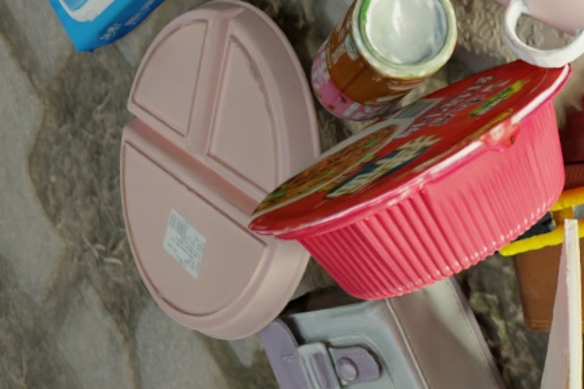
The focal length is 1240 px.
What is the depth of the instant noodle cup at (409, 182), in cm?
66.9
